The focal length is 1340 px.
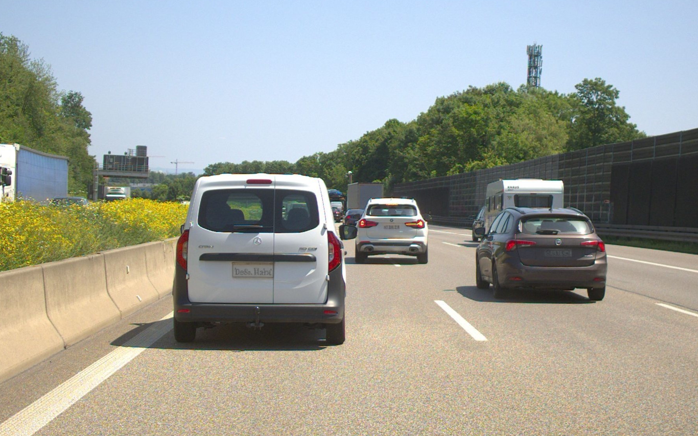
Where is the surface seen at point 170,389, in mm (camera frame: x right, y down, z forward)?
(-1424, 1360, 10698)

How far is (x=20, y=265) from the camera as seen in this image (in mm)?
13282

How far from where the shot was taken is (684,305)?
20561mm

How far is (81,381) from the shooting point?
36.2 feet

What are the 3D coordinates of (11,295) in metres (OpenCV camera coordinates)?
(-2.89, 0.66, 11.48)

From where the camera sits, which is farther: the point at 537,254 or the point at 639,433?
the point at 537,254

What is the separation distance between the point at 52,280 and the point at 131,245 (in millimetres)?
7522

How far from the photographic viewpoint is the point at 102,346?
13.6 m

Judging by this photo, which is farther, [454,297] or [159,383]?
[454,297]

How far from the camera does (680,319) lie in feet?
59.5

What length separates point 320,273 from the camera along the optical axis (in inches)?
507

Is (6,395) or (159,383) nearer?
(6,395)

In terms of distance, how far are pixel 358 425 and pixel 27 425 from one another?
2.22 m

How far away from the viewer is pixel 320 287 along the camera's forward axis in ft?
42.1

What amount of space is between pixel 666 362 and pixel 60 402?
6.10 metres

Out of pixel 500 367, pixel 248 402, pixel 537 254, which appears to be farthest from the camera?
pixel 537 254

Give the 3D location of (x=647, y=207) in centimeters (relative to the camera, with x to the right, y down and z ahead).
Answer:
(1409, -49, 6345)

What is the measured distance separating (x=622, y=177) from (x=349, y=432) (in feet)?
202

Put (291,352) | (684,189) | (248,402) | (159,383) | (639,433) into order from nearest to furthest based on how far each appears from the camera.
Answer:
(639,433)
(248,402)
(159,383)
(291,352)
(684,189)

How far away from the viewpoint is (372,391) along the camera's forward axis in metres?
10.8

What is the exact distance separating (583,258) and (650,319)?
2260 millimetres

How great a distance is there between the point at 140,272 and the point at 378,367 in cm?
682

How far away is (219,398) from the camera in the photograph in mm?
10209
